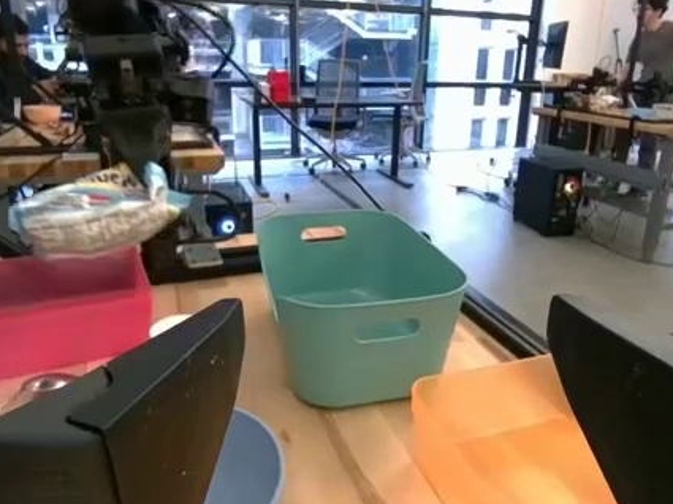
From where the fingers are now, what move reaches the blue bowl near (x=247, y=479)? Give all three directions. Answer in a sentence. Your fingertips get to the blue bowl near (x=247, y=479) if you move the hand 89 millimetres to the left, 228 millimetres down and 181 millimetres forward.
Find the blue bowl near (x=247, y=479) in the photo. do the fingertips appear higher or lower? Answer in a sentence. The fingertips are higher in the photo.
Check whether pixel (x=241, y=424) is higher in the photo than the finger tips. No.
